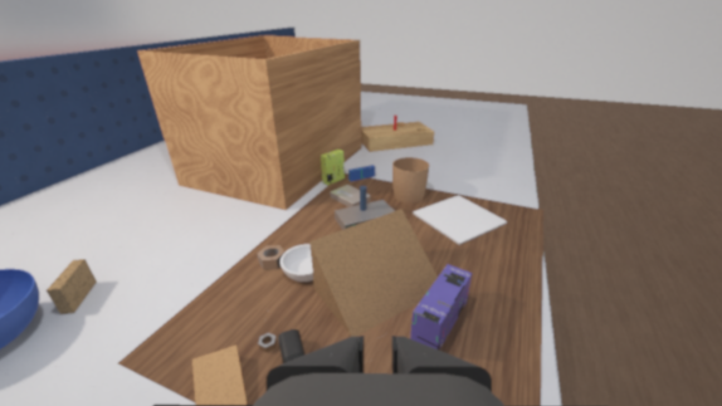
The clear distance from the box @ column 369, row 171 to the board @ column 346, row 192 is 0.034 meters.
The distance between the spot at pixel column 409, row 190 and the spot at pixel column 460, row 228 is 0.113 meters.
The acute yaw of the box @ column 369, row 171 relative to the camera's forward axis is 65 degrees.
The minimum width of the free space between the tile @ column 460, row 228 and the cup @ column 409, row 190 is 0.025 meters.
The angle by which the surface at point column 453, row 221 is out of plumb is 90 degrees.
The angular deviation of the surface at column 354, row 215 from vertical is 89 degrees.
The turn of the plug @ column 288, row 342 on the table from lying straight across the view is 71 degrees.
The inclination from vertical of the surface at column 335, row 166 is 0 degrees.
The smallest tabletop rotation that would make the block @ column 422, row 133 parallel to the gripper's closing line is 18 degrees.
